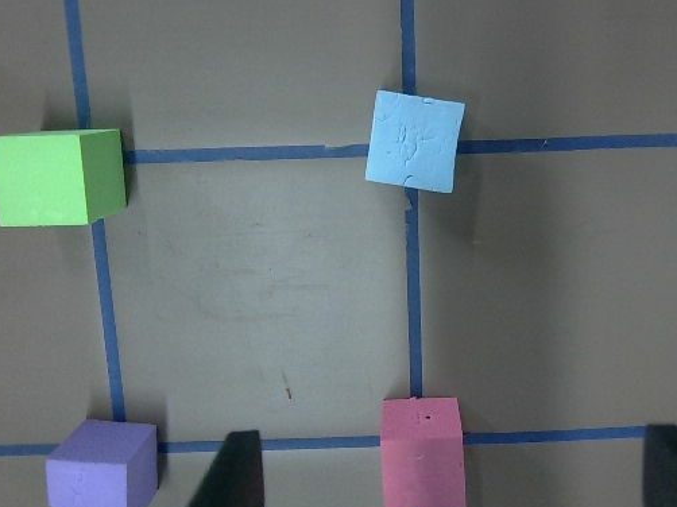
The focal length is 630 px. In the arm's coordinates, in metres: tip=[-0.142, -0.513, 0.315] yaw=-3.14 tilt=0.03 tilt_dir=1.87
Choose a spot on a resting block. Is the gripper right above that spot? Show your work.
Resting block: at (101, 473)
Where the gripper would land: (415, 231)
Error right in the image ≈ -0.235 m
Error up in the image ≈ -0.170 m
Image right, in the arm's axes = (cos(yaw), sin(yaw)) = (cos(-3.14), sin(-3.14)) = (-1.000, -0.002)
Image up, in the arm's axes = (-sin(yaw), cos(yaw)) = (0.002, -1.000)
Move = error right * image right + error up * image up = -0.235 * (-1.000, -0.002) + (-0.170) * (0.002, -1.000) = (0.235, 0.170) m
Target = tip + move = (-0.142, -0.513) + (0.235, 0.170) = (0.093, -0.343) m
Length of the move = sqrt(0.235^2 + 0.170^2) = 0.290 m
Lined up (within 0.02 m)? 0.290 >= 0.02, so no
